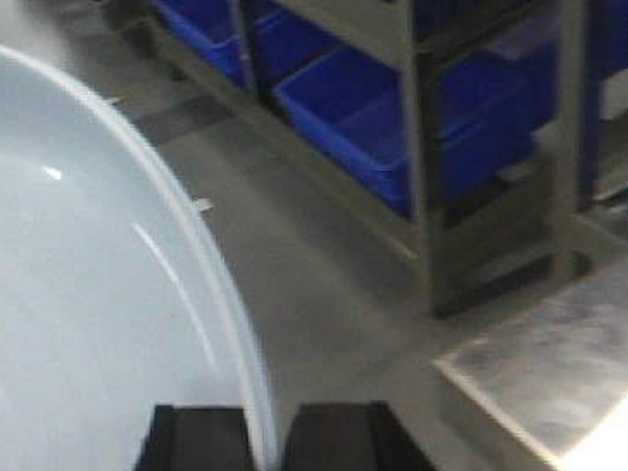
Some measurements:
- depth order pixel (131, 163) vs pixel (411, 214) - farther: pixel (411, 214)
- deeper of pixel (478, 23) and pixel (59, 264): pixel (478, 23)
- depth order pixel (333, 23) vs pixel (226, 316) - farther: pixel (333, 23)
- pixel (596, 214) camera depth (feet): 4.0
